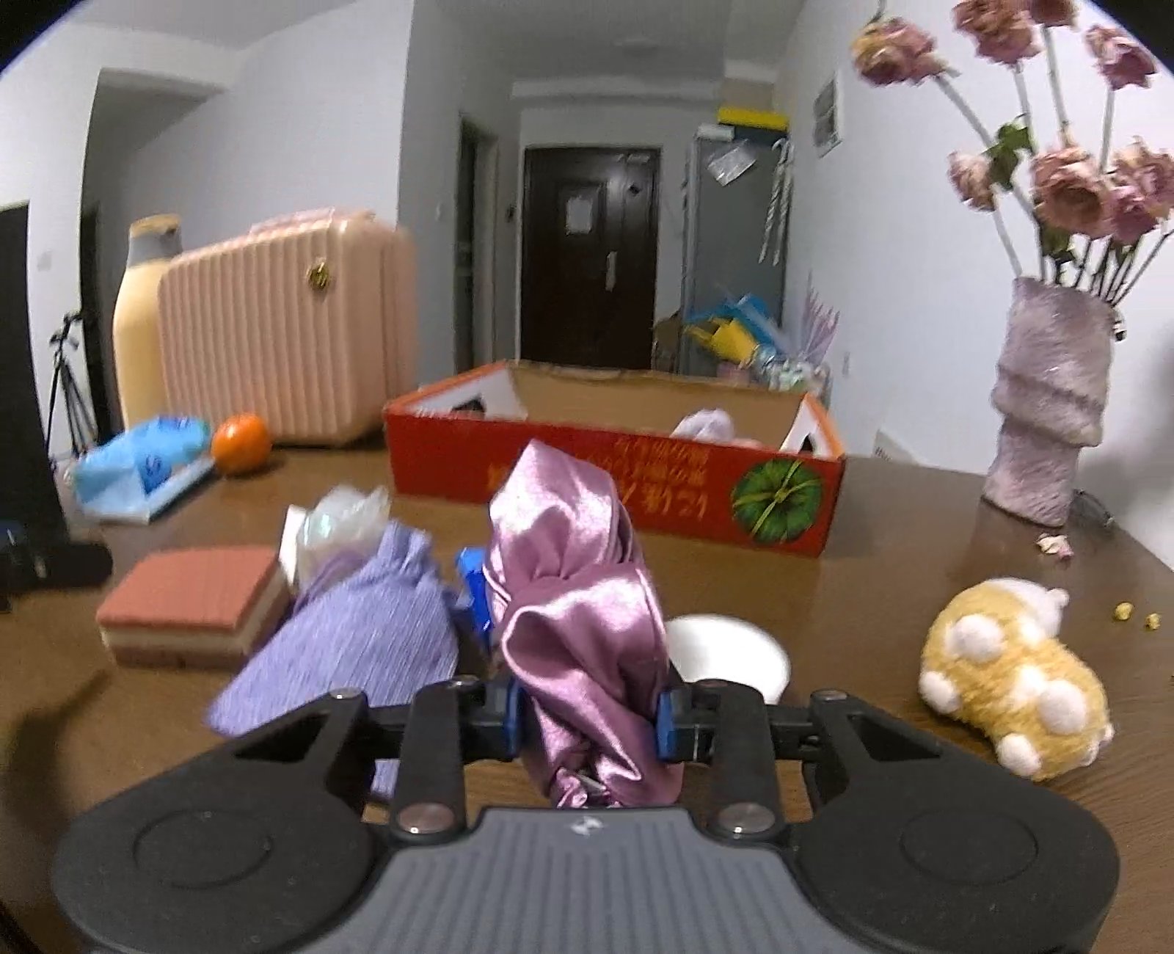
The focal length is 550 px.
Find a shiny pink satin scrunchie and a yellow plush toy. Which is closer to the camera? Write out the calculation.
Shiny pink satin scrunchie: pixel (572, 601), depth ≈ 10.9 cm
Yellow plush toy: pixel (996, 671), depth ≈ 17.4 cm
Depths: 10.9 < 17.4
Closer: shiny pink satin scrunchie
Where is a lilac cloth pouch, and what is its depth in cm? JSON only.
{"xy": [381, 634], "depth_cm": 20.0}
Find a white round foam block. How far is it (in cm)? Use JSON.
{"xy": [706, 647], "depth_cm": 20.8}
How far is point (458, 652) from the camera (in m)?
0.218
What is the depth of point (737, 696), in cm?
9.4
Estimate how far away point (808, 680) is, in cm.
23.6
